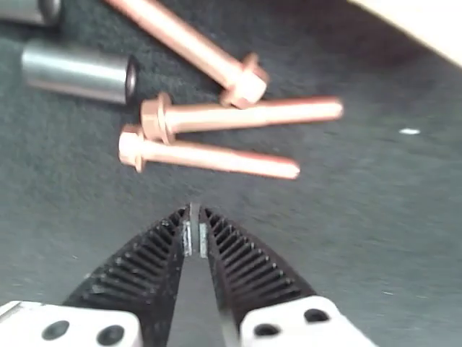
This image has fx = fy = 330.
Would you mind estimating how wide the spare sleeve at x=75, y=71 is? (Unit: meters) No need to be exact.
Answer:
About 0.02 m across.
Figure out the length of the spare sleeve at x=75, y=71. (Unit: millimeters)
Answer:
Best guess, 43 mm.
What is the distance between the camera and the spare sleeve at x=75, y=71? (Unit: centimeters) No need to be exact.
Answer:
Around 12 cm.
